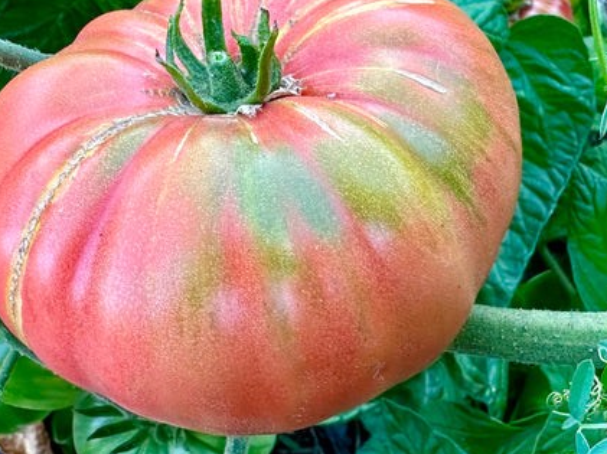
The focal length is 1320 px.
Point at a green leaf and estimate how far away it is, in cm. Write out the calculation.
Location: (542, 134)
Edges: (508, 301), (563, 19)
Apparent size = √((563 - 508)² + (301 - 19)²) = 287 px
Actual size ≈ 9.2 cm
Distance from the camera = focal length · actual size / apparent size = 1320 · 9.2 / 287 = 42.3 cm
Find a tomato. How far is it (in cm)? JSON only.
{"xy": [251, 199], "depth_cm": 27.2}
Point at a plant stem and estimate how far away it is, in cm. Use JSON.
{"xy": [600, 49], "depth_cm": 33.2}
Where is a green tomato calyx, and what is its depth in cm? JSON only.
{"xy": [218, 62], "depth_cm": 28.7}
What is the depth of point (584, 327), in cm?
31.5
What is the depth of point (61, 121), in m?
0.294
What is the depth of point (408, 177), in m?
0.282
